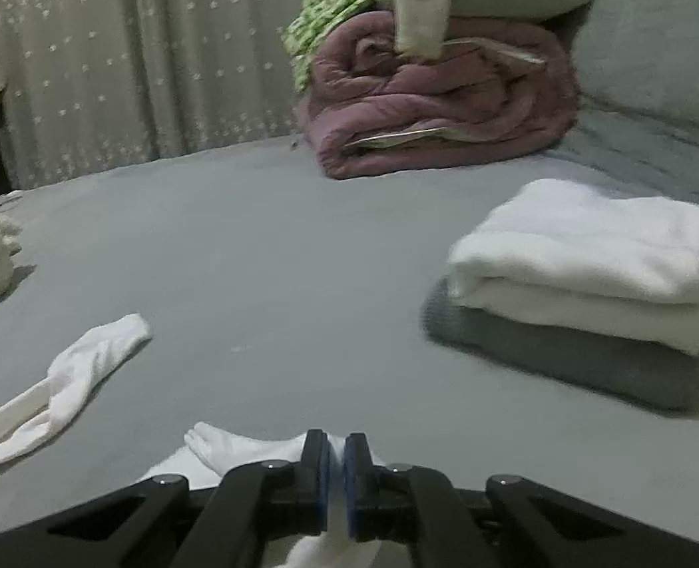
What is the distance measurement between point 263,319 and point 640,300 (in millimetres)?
286

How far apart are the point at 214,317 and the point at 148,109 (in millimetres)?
2131

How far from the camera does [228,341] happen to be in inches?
14.96

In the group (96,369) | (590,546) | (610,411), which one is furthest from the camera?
(96,369)

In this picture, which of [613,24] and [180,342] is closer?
[180,342]

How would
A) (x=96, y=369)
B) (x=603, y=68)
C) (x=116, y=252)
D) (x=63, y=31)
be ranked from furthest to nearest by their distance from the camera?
(x=63, y=31), (x=603, y=68), (x=116, y=252), (x=96, y=369)

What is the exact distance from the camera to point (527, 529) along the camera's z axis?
0.066 meters

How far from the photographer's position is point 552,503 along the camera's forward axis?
74mm

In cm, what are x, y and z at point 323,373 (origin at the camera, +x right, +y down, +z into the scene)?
(-1.8, 6.0, 32.9)

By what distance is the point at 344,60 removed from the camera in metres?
0.830

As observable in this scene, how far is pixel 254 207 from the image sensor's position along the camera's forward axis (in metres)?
0.736

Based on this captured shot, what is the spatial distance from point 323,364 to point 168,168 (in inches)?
41.73

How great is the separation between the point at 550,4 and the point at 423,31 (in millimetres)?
291

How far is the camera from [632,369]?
25.5 centimetres

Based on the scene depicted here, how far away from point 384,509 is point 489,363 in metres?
0.252

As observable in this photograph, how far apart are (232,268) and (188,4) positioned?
6.720 feet

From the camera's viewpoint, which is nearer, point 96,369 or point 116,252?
point 96,369

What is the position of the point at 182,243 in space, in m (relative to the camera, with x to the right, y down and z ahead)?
(-0.217, -0.055, 0.620)

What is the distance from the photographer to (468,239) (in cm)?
31.3

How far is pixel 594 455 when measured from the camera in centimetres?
23.0

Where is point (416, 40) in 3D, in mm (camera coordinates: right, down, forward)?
(110, -397, 735)

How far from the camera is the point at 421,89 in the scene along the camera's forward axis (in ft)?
2.709
